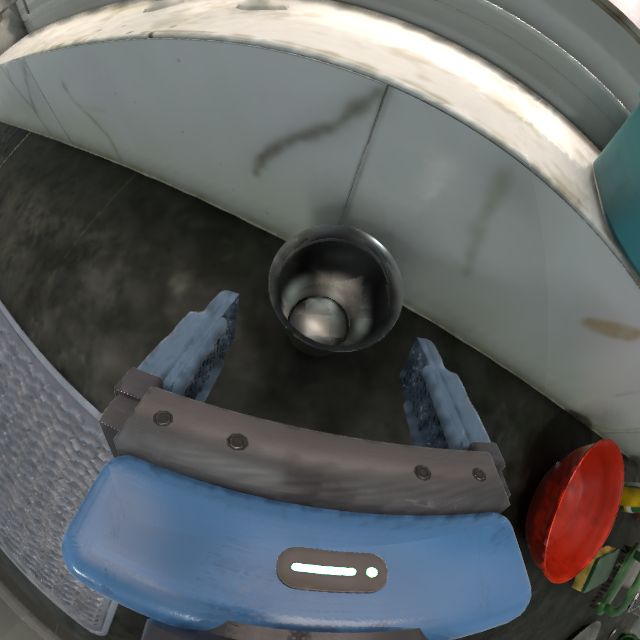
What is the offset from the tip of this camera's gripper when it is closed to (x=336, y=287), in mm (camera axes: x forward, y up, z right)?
(78, 36, 11)

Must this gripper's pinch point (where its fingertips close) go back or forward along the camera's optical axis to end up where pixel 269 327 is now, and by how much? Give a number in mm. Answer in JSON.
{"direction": "forward", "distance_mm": 90}

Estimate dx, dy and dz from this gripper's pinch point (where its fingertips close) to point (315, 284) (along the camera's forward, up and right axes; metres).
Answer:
(0.078, 0.038, -0.006)

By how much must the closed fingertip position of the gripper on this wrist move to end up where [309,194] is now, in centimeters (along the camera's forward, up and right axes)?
(3.8, 9.8, -1.0)

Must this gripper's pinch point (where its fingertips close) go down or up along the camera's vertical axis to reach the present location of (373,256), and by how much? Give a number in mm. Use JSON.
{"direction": "up", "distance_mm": 48}

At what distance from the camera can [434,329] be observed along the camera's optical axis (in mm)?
261

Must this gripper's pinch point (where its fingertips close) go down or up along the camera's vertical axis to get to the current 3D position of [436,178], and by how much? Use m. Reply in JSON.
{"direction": "up", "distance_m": 0.082}

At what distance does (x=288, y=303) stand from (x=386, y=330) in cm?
9.5

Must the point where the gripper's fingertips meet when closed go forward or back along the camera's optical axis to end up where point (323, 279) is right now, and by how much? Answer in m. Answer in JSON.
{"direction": "forward", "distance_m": 0.071}

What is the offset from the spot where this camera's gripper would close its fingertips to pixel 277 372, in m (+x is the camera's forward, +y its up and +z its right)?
(0.081, -0.033, -0.037)

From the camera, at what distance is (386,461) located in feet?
0.200

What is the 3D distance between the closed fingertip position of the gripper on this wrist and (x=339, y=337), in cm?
9.5

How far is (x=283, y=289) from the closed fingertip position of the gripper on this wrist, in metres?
0.053

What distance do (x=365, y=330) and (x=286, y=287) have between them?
0.199 feet

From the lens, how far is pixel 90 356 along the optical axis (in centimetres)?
21.3

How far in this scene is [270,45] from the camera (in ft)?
0.305

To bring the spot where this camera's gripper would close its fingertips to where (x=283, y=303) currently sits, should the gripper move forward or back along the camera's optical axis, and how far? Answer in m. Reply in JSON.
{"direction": "forward", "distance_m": 0.048}

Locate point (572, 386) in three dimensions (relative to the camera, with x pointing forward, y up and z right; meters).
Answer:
(0.213, -0.068, 0.258)

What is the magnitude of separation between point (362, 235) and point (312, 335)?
0.345 feet

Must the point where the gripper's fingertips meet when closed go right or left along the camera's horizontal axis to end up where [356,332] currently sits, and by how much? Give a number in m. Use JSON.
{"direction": "right", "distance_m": 0.025}
